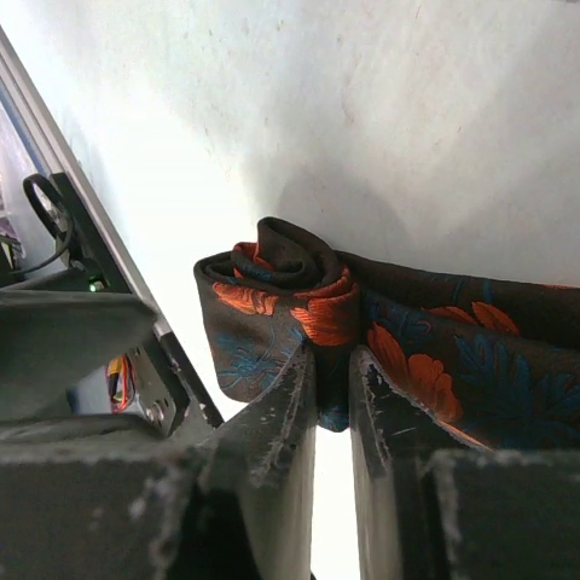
Question: How far is the flowered fabric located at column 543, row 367 laterally from where the fingertips are? No need to be exact.
Answer: 4 centimetres to the right

